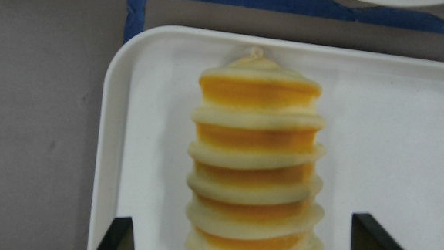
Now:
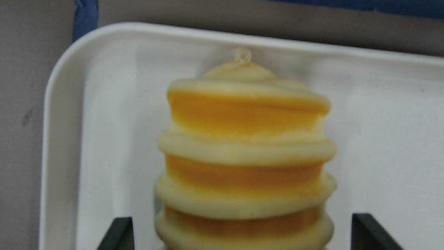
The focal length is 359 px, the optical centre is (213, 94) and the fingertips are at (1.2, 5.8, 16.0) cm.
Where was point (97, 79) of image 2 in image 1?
[142, 69]
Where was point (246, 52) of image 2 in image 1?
[259, 49]
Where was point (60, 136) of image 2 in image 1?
[112, 113]
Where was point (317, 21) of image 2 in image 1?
[312, 28]
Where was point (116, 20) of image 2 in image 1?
[160, 24]
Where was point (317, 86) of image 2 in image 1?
[312, 77]
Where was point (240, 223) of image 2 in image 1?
[255, 172]
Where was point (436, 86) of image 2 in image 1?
[403, 79]
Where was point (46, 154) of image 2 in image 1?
[103, 127]
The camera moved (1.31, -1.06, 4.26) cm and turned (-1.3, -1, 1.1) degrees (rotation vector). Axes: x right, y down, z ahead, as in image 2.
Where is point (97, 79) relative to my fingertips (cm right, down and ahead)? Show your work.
In image 1: (142, 69)
Lens distortion: small
Corrected for the turn = (142, 69) rotated by (1.3, 1, -1.1) degrees = (148, 62)
Shift in x = 148 - 97 = 51 px
Pixels from centre = 148 - 213 = -65 px
Depth = (focal length * move right - pixels from centre * move ahead) / shift = (359 * 1.31 - (-65) * 4.26) / 51 = (470.29 - (-276.9)) / 51 = 747.19 / 51 = 14.7 cm
Right of the camera = (x - centre x) * depth / focal length = (97 - 213) * 14.7 / 359 = -4.7 cm
Down from the camera = (y - centre y) * depth / focal length = (79 - 94) * 14.7 / 359 = -0.6 cm
From the fingertips = (right, down, depth) - fingertips = (-4.7, -0.6, 14.7) - (1.2, 5.8, 16.0) = (-5.9, -6.4, -1.3) cm
If I closed now, would that point be between the fingertips? no
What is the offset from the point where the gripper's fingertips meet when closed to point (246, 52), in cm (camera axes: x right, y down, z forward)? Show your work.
In image 1: (259, 49)
Lens distortion: small
Corrected for the turn = (259, 49) rotated by (1.3, 1, -1.1) degrees = (265, 40)
Shift in x = 265 - 246 = 19 px
Pixels from centre = 265 - 213 = 52 px
Depth = (focal length * move right - pixels from centre * move ahead) / shift = (359 * 1.31 - 52 * 4.26) / 19 = (470.29 - 221.52) / 19 = 248.77 / 19 = 13.1 cm
Right of the camera = (x - centre x) * depth / focal length = (246 - 213) * 13.1 / 359 = 1.2 cm
Down from the camera = (y - centre y) * depth / focal length = (52 - 94) * 13.1 / 359 = -1.5 cm
From the fingertips = (right, down, depth) - fingertips = (1.2, -1.5, 13.1) - (1.2, 5.8, 16.0) = (0.0, -7.3, -2.9) cm
If I closed now, would that point be between the fingertips? no
